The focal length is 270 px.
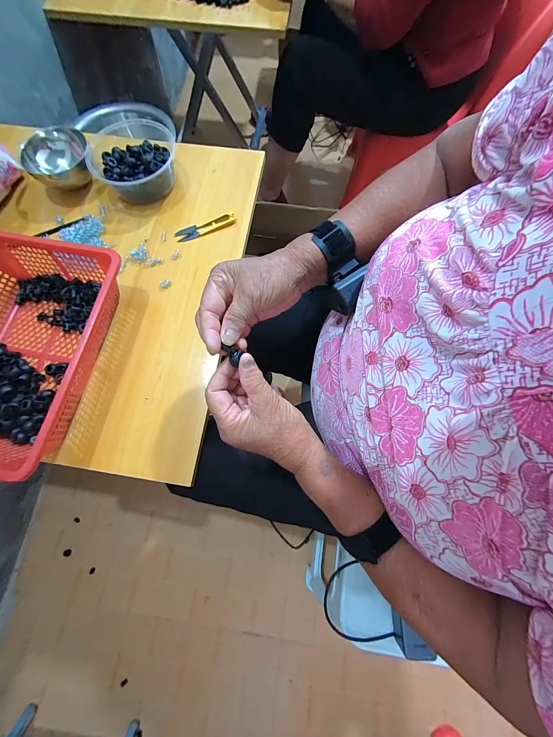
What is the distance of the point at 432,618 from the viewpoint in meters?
0.207

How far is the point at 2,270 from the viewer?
1.323 feet

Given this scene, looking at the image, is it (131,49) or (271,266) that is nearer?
(271,266)

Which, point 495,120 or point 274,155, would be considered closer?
point 495,120

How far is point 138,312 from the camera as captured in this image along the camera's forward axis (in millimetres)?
420

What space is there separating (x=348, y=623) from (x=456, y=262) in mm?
636

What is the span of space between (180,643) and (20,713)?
40.7 cm

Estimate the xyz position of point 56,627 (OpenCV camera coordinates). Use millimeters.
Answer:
(-592, 696, 723)

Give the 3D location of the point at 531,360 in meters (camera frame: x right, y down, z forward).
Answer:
(0.133, -0.004, 0.141)

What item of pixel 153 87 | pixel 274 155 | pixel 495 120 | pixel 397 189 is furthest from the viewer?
pixel 153 87

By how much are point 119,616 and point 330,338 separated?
0.968 metres

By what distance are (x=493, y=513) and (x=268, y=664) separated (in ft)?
2.903

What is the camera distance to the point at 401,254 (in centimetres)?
21.6

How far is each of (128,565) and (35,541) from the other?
267 mm

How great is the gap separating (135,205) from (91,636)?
1072mm

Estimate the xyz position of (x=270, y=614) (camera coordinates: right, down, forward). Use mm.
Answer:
(-18, 672, 736)

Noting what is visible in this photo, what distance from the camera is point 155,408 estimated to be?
0.377 metres

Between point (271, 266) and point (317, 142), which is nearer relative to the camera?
point (271, 266)

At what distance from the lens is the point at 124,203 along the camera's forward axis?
475 millimetres

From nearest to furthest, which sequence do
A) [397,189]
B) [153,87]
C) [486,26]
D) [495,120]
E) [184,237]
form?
[495,120] → [397,189] → [184,237] → [486,26] → [153,87]

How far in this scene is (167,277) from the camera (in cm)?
43.9

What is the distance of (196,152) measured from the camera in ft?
1.677

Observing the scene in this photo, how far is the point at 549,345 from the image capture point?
135 millimetres
